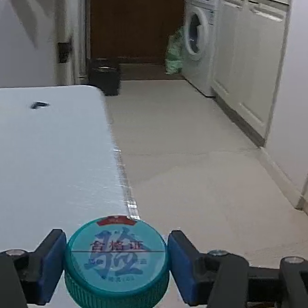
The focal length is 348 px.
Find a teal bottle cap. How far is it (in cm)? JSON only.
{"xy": [116, 276], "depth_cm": 11.7}
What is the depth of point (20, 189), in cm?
35.1
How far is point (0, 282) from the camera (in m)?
0.086
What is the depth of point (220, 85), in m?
2.427
